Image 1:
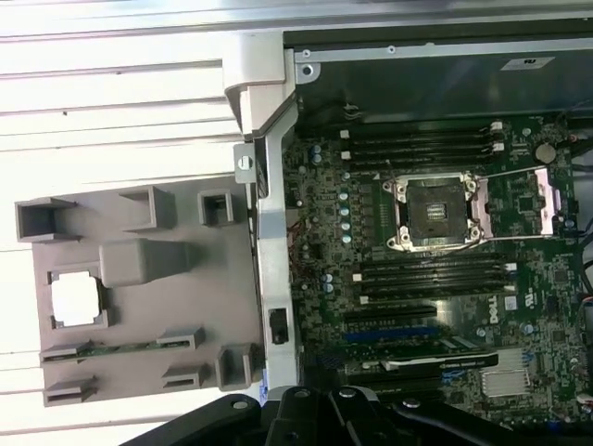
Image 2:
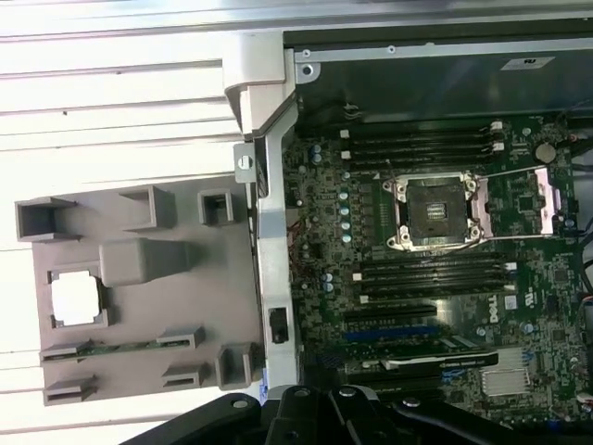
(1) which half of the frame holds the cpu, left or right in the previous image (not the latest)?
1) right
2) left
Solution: 2
